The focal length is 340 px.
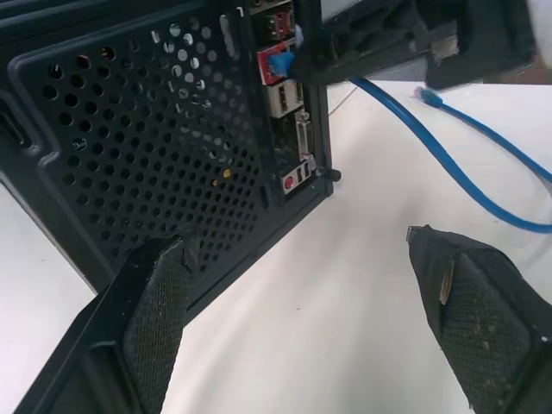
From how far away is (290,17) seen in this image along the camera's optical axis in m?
0.193

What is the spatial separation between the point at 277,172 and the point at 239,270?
71 mm

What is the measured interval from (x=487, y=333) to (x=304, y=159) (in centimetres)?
19.3

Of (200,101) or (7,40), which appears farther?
(200,101)

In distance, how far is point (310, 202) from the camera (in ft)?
0.886

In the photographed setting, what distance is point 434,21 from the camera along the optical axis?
114 mm

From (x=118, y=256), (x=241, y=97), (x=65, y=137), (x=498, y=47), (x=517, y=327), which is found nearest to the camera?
(x=517, y=327)

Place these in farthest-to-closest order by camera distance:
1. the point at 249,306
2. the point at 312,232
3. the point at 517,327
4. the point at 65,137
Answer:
1. the point at 312,232
2. the point at 249,306
3. the point at 65,137
4. the point at 517,327

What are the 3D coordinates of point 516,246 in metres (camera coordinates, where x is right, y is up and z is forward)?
(0.156, -0.024, 0.218)

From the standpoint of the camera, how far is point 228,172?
0.194 meters

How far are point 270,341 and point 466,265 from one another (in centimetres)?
14.3

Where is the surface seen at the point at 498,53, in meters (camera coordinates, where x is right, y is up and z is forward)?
(0.070, 0.049, 0.106)

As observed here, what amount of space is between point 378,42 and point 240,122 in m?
0.084

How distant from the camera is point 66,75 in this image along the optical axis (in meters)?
0.120

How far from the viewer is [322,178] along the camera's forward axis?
27.2 cm

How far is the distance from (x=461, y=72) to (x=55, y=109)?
14.4cm

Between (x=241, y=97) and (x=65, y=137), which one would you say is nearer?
(x=65, y=137)

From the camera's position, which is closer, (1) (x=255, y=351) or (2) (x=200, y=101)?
(2) (x=200, y=101)

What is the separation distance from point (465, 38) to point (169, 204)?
0.142m

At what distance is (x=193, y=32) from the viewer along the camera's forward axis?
15.2cm

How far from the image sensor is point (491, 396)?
6.5cm

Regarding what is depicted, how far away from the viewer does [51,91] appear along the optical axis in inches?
4.67

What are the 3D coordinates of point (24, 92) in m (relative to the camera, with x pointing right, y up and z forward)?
(-0.085, 0.040, 0.113)
